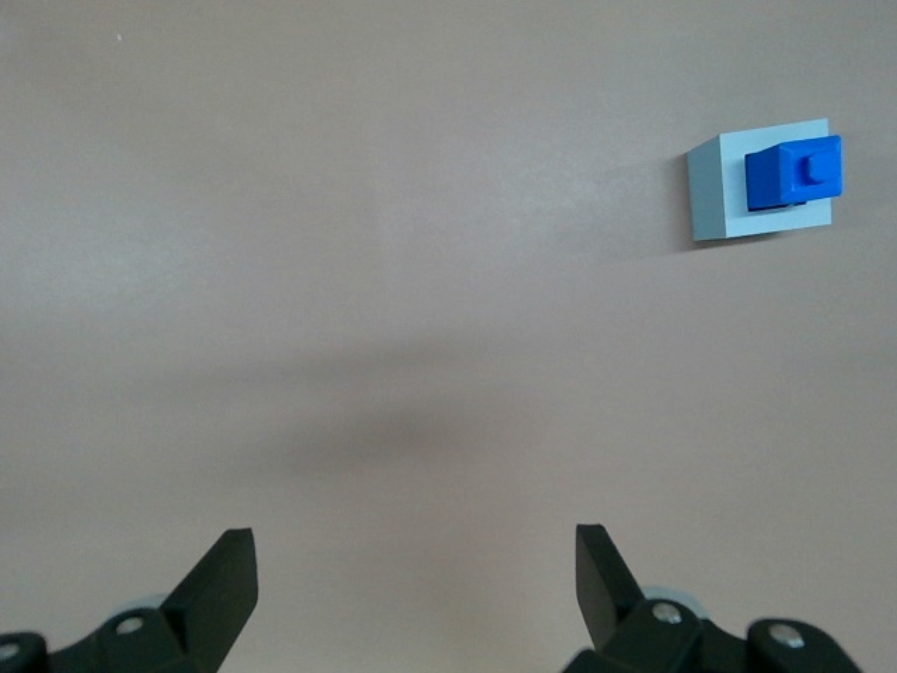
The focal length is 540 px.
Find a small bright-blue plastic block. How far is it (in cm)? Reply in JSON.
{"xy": [799, 171], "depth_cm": 41.6}
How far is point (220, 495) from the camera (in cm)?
62.1
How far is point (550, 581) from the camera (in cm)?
61.2
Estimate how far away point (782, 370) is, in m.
0.566
